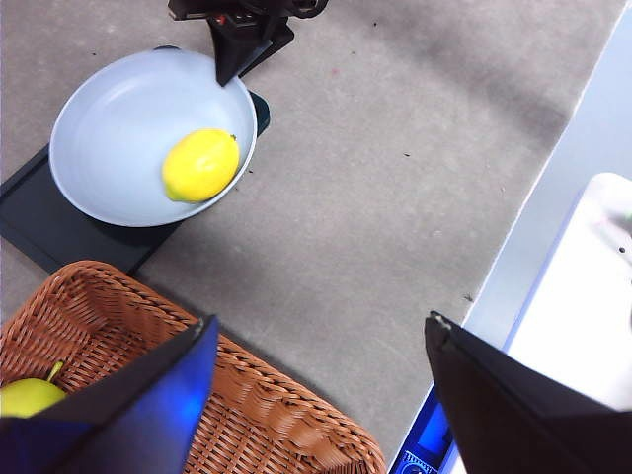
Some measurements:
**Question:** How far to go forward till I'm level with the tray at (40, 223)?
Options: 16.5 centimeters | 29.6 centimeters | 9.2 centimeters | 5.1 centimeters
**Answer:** 29.6 centimeters

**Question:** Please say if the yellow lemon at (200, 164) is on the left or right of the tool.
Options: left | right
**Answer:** left

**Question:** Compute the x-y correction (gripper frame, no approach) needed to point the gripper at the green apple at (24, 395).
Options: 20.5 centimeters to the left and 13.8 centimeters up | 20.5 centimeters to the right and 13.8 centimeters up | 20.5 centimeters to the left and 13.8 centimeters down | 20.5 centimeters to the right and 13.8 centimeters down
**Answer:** 20.5 centimeters to the left and 13.8 centimeters down

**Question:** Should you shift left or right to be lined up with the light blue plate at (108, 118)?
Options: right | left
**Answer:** left

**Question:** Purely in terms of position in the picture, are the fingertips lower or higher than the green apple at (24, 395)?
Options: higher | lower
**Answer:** higher

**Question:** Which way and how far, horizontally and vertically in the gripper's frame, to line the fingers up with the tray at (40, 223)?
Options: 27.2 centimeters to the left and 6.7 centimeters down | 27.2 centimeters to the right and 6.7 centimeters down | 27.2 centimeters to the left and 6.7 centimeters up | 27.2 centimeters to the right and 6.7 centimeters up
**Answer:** 27.2 centimeters to the left and 6.7 centimeters down

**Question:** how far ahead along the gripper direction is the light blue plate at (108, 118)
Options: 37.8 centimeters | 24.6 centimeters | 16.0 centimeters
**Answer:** 37.8 centimeters

